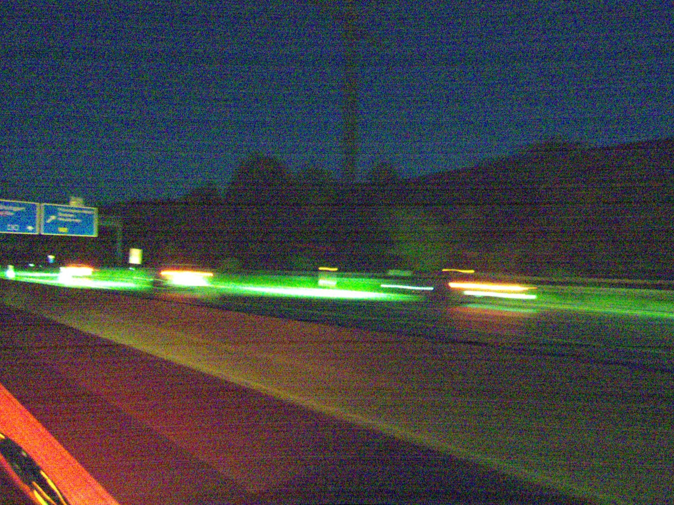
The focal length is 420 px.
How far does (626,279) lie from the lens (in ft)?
60.4

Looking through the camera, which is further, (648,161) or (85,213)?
(85,213)

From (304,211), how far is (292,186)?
15.8 feet

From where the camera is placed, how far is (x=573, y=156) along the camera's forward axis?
27.4m

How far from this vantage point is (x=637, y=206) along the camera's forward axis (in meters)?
21.5

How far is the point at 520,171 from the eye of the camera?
2907 centimetres

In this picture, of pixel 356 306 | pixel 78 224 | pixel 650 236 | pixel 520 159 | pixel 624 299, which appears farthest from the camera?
pixel 78 224

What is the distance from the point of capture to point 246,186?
170 ft

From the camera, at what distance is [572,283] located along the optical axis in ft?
65.8

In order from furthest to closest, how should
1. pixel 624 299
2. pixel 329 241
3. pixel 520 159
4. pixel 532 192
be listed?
pixel 329 241 → pixel 520 159 → pixel 532 192 → pixel 624 299

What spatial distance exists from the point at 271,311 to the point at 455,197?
2209 cm

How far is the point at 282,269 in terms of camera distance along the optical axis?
39406mm

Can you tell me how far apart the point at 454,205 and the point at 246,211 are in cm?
2744

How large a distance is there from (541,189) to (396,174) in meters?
15.8

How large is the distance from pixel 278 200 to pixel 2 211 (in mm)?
38442

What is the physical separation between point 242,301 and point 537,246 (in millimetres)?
17144

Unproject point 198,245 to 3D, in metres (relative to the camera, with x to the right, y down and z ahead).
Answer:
(-18.82, -0.92, 58.20)

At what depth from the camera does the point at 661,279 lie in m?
17.5

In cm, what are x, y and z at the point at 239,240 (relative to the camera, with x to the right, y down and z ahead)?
(-1183, -146, 5144)

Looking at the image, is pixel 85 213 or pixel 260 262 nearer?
pixel 260 262

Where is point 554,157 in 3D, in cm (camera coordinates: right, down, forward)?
(1559, -661, 2949)

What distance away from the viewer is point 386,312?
13.1 meters
